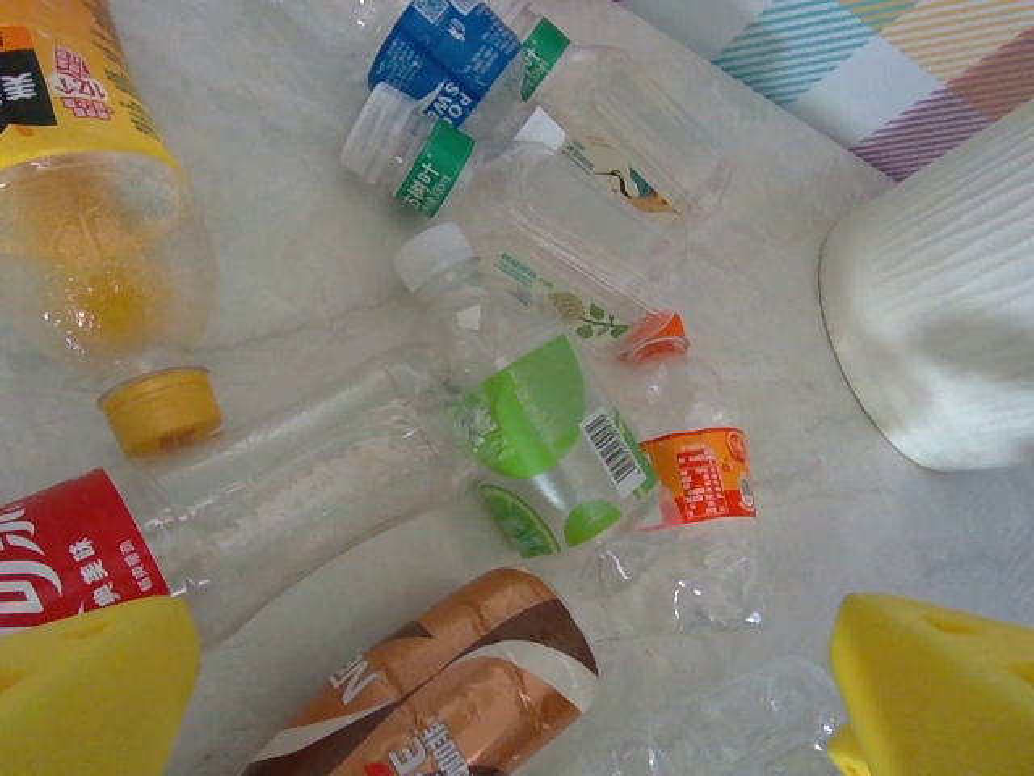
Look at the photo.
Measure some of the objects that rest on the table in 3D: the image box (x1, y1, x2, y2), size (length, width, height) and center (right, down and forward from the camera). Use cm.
clear plastic bottle: [394, 223, 656, 592], [15.6, 5.3, 5.8], [-0.6, 1.1, 26.3] cm
clear plastic bottle: [341, 84, 682, 352], [16.0, 6.9, 5.5], [-0.5, -6.8, 29.3] cm

